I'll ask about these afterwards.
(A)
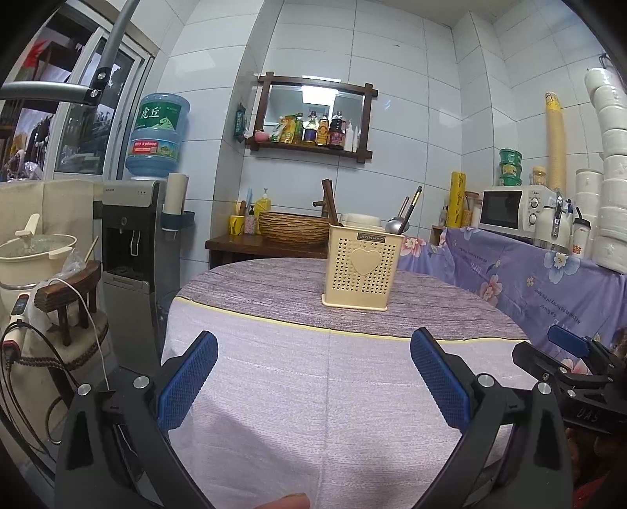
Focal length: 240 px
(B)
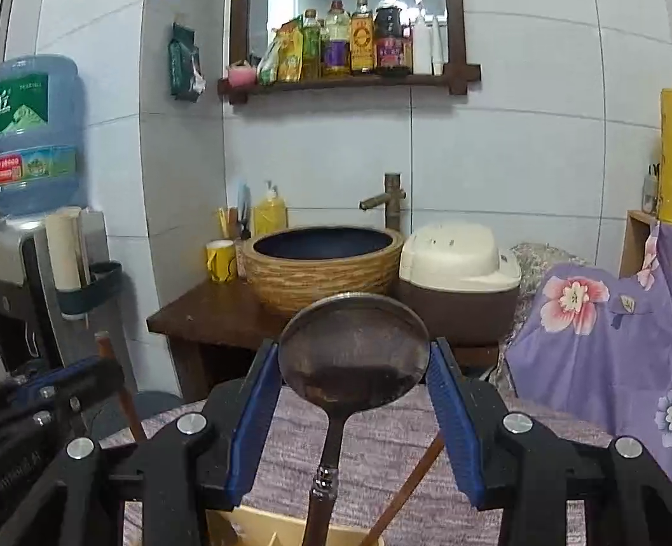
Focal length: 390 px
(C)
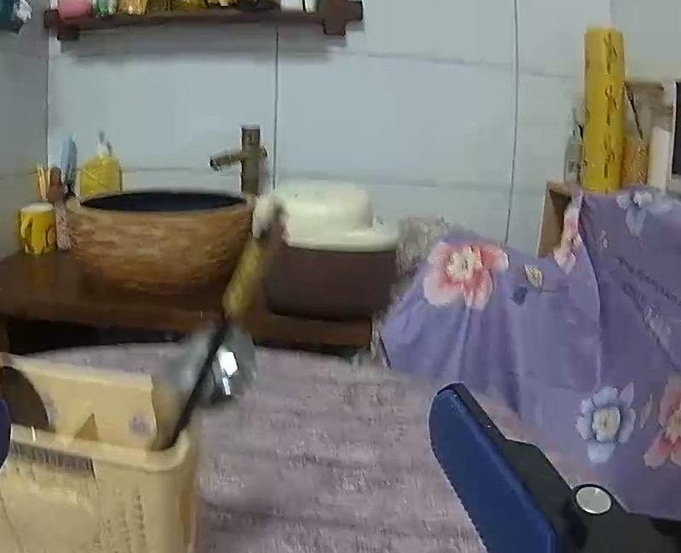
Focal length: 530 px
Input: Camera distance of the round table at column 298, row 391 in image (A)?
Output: ~8.7 inches
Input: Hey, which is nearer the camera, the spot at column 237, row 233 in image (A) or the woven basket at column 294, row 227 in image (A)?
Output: the woven basket at column 294, row 227 in image (A)
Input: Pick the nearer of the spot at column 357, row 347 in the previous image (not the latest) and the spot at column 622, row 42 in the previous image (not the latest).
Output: the spot at column 357, row 347 in the previous image (not the latest)
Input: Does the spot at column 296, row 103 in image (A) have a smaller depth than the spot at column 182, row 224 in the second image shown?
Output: no
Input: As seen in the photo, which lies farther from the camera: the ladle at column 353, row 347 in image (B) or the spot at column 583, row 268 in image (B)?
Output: the spot at column 583, row 268 in image (B)
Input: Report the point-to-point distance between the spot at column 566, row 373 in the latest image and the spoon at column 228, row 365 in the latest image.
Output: ~29.6 inches
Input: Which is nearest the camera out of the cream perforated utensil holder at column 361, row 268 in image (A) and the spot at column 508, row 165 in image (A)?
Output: the cream perforated utensil holder at column 361, row 268 in image (A)
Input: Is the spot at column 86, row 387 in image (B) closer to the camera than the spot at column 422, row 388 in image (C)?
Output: yes
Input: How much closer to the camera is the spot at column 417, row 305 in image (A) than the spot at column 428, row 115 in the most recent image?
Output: 27.3 inches
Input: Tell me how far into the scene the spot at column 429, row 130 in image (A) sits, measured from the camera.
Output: ~52.8 inches
